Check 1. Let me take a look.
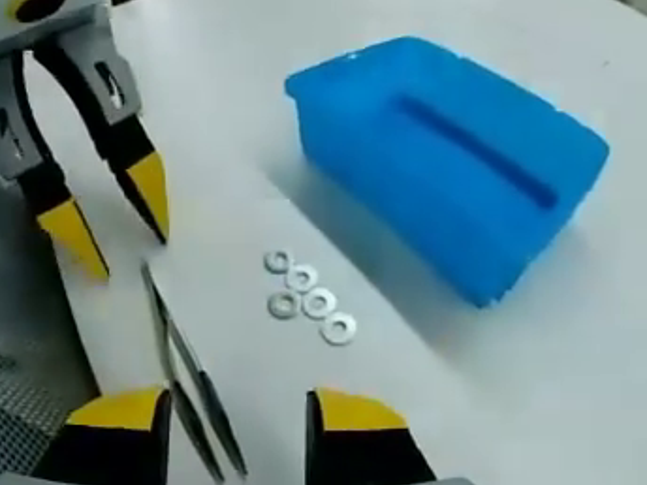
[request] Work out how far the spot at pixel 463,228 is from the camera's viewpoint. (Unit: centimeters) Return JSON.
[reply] {"answer_cm": 16.2}
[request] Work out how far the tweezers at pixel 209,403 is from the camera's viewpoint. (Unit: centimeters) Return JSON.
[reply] {"answer_cm": 15.7}
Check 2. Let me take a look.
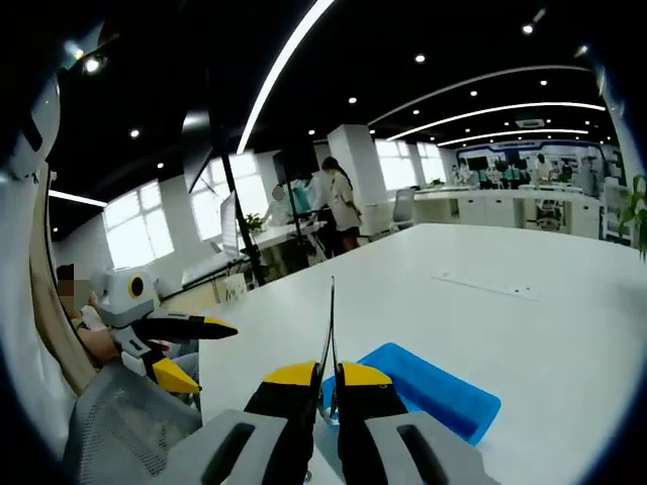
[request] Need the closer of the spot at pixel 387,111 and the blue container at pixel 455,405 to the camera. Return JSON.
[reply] {"answer": "blue container at pixel 455,405"}
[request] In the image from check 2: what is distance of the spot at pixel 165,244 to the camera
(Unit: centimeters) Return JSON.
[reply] {"answer_cm": 330.8}
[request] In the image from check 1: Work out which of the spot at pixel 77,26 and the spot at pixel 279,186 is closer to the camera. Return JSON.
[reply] {"answer": "spot at pixel 77,26"}
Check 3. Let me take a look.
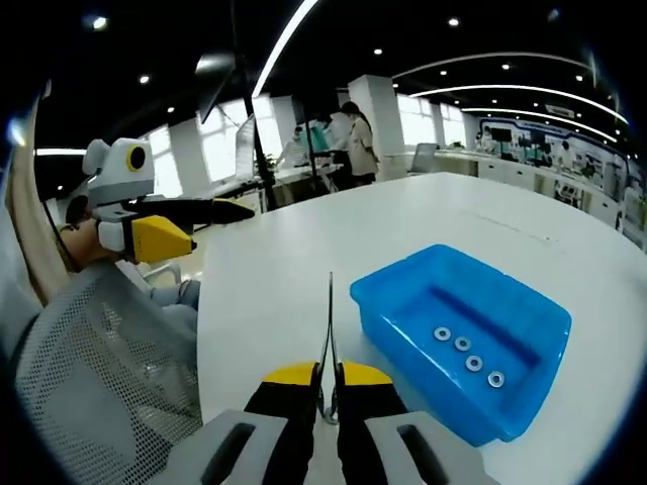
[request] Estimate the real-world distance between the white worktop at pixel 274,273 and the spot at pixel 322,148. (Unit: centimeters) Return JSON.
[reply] {"answer_cm": 159.6}
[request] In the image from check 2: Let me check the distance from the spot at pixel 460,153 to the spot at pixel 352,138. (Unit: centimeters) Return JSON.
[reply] {"answer_cm": 387.5}
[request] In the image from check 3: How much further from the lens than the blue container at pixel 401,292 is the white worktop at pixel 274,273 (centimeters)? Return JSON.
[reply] {"answer_cm": 12.2}
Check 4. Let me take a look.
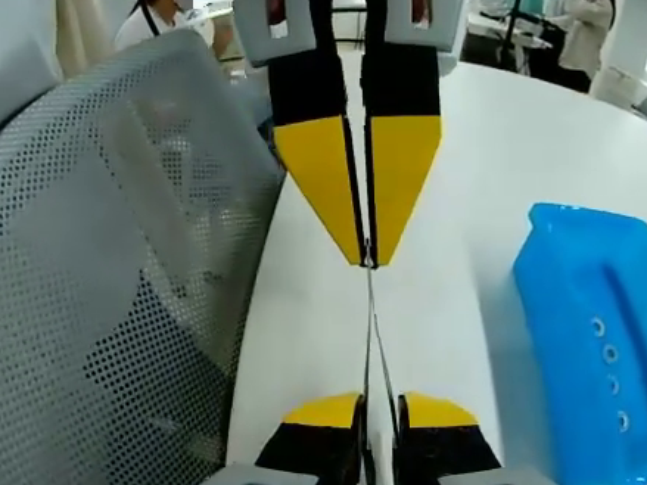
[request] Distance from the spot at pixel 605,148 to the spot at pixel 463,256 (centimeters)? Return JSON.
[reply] {"answer_cm": 39.3}
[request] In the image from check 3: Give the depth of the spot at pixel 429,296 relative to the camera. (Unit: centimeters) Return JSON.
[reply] {"answer_cm": 21.2}
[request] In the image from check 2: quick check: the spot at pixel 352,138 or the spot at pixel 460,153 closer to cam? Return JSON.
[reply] {"answer": "spot at pixel 352,138"}
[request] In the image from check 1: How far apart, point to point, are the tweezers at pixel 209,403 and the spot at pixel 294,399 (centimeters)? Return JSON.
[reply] {"answer_cm": 3.6}
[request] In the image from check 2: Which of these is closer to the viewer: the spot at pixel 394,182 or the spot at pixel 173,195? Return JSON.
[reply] {"answer": "spot at pixel 173,195"}
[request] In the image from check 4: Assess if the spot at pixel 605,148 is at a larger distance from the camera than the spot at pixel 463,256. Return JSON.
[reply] {"answer": true}
